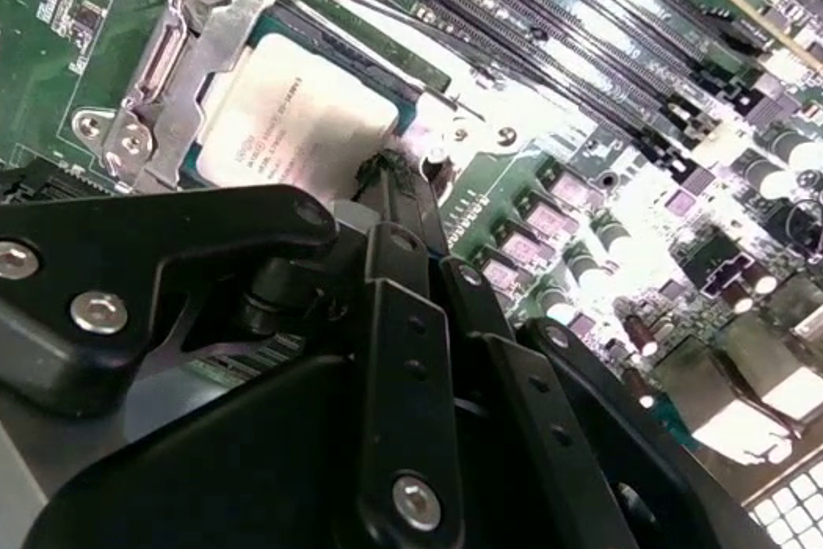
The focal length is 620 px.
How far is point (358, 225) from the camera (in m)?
0.13
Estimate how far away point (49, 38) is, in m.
0.15
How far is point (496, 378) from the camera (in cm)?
9.7
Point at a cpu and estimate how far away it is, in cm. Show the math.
Position in the image: (298, 109)
Edge pixels: (224, 89), (352, 178)
Apparent span = sqrt((352 - 224)^2 + (178 - 89)^2) = 156 px
Real span ≈ 4.0 cm
Depth = focal length * real span / apparent span = 620 * 4.0 / 156 = 15.9 cm
